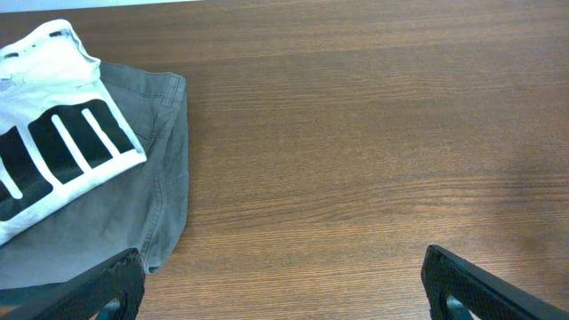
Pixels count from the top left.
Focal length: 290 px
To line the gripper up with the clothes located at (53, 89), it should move 249mm to the left and 6mm up.
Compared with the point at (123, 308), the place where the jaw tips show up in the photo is higher.
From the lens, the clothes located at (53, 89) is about 307mm away.
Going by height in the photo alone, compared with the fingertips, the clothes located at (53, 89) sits higher.
